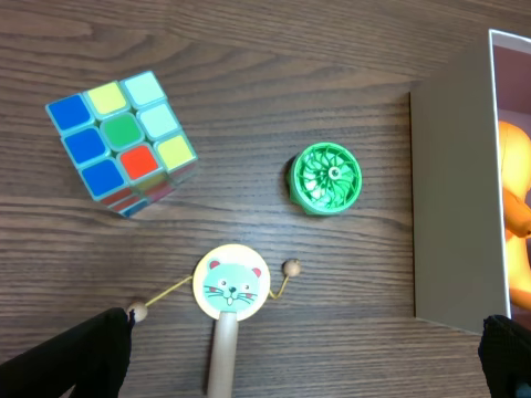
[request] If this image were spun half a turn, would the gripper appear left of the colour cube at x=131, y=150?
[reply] yes
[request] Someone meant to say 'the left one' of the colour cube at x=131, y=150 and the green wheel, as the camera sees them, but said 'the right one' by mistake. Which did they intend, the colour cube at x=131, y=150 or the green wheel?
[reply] the colour cube
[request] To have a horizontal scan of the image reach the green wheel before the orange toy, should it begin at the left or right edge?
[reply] left
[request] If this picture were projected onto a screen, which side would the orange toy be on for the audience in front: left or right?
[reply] right
